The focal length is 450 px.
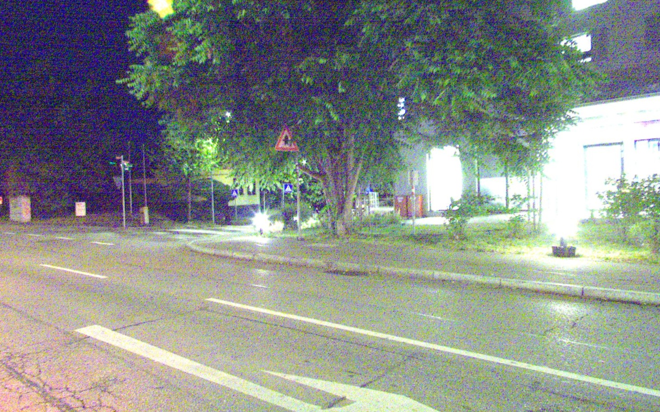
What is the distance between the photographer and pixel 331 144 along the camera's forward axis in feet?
42.6

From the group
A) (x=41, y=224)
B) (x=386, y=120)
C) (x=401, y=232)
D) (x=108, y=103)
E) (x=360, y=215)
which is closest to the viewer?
(x=386, y=120)

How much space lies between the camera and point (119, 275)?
8.36m

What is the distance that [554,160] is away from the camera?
10309 millimetres

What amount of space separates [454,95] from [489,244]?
154 inches

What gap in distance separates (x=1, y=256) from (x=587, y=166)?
2131cm

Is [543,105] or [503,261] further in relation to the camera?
[543,105]

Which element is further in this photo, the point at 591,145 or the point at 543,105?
the point at 591,145

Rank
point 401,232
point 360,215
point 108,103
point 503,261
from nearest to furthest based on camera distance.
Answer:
point 503,261 < point 401,232 < point 360,215 < point 108,103

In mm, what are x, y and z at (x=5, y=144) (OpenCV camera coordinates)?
(-19648, -3612, 25892)

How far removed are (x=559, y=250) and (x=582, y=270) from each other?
5.31 ft

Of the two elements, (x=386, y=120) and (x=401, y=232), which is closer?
(x=386, y=120)

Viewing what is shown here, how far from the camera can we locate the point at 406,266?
8319 mm

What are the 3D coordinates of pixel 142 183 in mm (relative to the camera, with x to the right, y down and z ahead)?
(-19462, -2205, 45171)

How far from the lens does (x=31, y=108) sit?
29.4m

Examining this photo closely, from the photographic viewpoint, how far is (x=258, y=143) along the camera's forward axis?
1237cm

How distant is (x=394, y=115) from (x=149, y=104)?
6118 mm

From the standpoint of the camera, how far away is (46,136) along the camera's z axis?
30.6 m

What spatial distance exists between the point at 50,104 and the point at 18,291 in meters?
26.8

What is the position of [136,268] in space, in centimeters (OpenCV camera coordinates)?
(-412, 130, 930)

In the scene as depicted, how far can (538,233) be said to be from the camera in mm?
12374

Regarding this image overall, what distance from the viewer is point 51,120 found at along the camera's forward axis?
30.0 meters

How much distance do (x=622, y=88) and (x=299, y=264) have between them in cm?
1599
